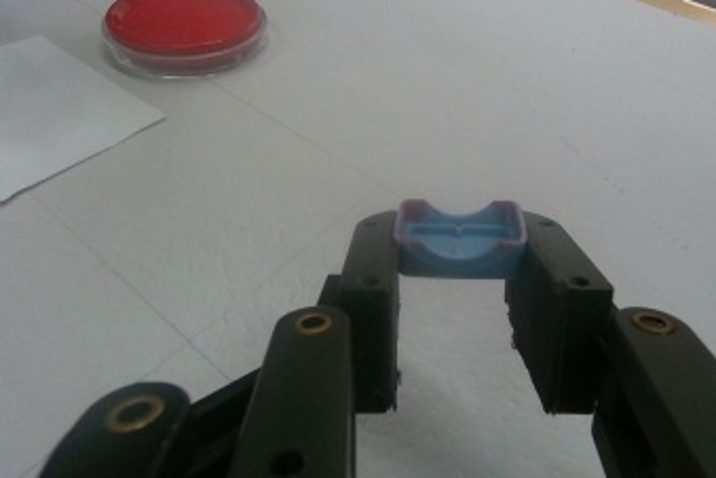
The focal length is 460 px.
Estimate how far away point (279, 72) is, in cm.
23.8
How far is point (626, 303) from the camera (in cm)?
16.5
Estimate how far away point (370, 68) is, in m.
0.250
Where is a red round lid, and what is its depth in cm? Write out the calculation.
Position in the image: (176, 17)
Endpoints: (106, 19), (262, 19)
Span in pixels = 262 − 106 = 156 px
Physical span ≈ 7.6 cm
Distance = focal length × physical span / span in pixels = 460 × 7.6 / 156 = 22.4 cm
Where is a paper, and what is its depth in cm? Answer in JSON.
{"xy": [53, 113], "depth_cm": 19.9}
